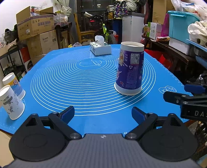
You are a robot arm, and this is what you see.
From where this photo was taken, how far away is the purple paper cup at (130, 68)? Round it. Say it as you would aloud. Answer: Twenty-one centimetres.
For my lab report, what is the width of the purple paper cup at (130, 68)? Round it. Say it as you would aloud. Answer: Six centimetres.
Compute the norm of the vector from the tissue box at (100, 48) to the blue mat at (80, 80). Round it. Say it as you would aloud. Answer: Twenty-four centimetres.
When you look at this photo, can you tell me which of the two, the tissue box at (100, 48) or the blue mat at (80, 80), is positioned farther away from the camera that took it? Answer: The tissue box.
